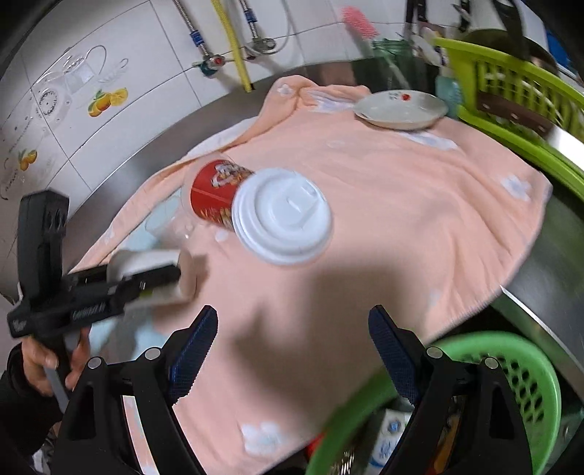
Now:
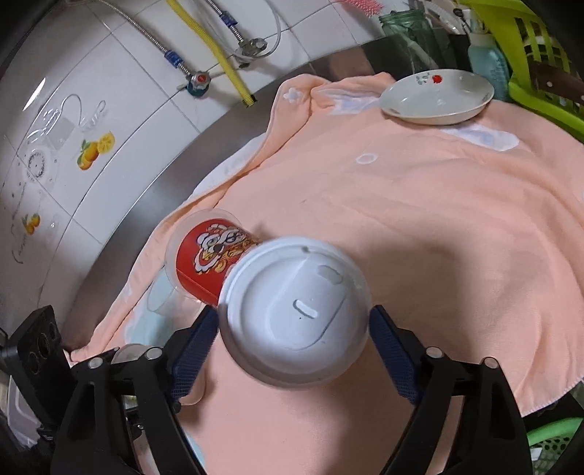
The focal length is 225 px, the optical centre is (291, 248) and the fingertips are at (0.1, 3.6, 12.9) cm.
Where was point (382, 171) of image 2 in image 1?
[346, 151]
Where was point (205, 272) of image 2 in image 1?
[222, 186]
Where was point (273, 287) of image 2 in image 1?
[275, 189]
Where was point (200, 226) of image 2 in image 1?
[214, 161]
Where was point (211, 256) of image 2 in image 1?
[227, 176]
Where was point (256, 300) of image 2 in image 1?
[264, 195]
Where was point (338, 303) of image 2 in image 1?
[313, 205]
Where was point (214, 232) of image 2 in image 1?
[227, 165]
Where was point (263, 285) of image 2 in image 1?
[268, 187]
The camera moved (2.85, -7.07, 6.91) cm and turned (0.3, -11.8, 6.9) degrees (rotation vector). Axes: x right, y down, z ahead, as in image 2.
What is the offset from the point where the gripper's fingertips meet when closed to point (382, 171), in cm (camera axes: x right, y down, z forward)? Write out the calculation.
In image 1: (346, 151)
Lens distortion: too large to triangulate
Depth by eye ≈ 21.0 cm
Right of the camera ≈ 9.5 cm
Down from the camera ≈ -8.0 cm
From the fingertips = (right, down, depth) - fingertips = (9.5, -8.0, 21.0) - (0.1, 3.6, 12.9) = (9.4, -11.6, 8.1) cm
Between the fingers? no
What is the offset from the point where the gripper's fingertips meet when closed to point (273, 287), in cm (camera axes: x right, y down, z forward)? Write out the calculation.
In image 1: (275, 189)
Lens distortion: small
Without the rotation = (275, 189) rotated by (-0.3, 11.8, -6.9) degrees = (314, 190)
Shift in y = 190 - 287 = -97 px
Pixels from centre = 190 - 248 = -58 px
Depth = (focal length * move down - pixels from centre * move ahead) / shift = (225 * (-7.07) - (-58) * 6.91) / (-97) = (-1590.75 - (-400.78)) / (-97) = -1189.97 / (-97) = 12.3 cm
Right of the camera = (x - centre x) * depth / focal length = (273 - 291) * 12.3 / 225 = -1.0 cm
Down from the camera = (y - centre y) * depth / focal length = (287 - 248) * 12.3 / 225 = 2.1 cm
From the fingertips = (right, down, depth) - fingertips = (-1.0, 2.1, 12.3) - (0.1, 3.6, 12.9) = (-1.1, -1.5, -0.6) cm
Between the fingers? maybe
